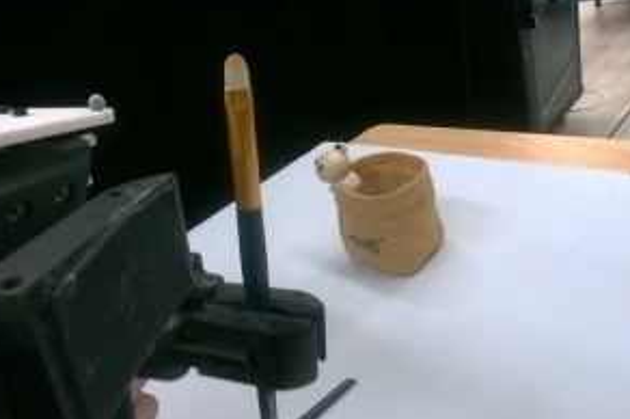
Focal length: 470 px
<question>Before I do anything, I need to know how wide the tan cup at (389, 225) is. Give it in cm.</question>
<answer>7.8</answer>
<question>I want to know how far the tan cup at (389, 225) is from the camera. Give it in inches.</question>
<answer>13.6</answer>
